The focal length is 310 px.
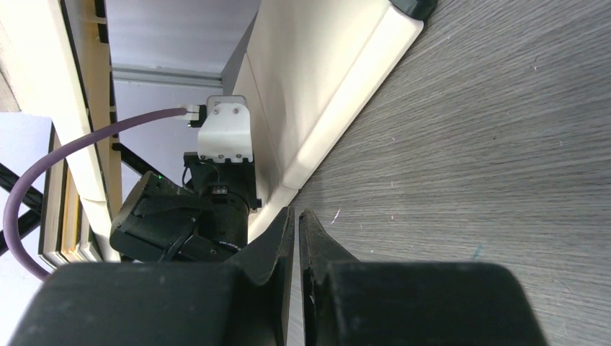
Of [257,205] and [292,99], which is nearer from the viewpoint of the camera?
[292,99]

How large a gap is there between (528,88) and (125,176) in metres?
0.729

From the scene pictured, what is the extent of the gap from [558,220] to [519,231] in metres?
0.020

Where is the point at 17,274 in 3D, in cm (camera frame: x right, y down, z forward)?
(-54.0, 18.6, 58.5)

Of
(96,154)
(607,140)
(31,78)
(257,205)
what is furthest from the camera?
(257,205)

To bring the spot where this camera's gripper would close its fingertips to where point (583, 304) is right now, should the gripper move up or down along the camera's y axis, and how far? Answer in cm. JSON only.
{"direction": "down", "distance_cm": 4.1}

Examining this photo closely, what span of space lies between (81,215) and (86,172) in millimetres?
128

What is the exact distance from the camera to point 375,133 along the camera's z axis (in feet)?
0.874

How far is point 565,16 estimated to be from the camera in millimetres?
145

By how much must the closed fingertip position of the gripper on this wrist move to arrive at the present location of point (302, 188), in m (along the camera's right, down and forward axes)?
(0.004, -0.004, 0.240)

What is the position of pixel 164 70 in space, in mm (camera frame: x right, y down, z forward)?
(-326, -254, 736)

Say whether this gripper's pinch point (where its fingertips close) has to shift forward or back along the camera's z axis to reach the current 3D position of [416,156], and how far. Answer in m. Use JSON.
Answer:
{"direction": "forward", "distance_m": 0.078}

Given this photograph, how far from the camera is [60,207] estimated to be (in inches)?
13.44

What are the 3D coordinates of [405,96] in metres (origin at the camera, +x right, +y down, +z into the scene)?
(0.078, -0.061, 0.234)

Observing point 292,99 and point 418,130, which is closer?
point 418,130

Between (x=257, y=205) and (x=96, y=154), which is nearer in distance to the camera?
(x=96, y=154)

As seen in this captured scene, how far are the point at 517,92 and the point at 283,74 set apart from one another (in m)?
0.251

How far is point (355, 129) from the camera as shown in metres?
0.289

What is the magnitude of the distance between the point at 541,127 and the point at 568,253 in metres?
0.063

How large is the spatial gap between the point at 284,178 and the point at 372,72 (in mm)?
175

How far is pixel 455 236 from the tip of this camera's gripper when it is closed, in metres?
0.118

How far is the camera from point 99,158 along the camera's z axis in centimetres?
25.1

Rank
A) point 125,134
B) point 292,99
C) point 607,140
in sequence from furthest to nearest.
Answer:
point 125,134 → point 292,99 → point 607,140

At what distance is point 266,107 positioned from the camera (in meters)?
0.417

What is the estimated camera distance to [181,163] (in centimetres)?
73.7

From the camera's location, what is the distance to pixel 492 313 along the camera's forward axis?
0.101ft

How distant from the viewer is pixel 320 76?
0.950 ft
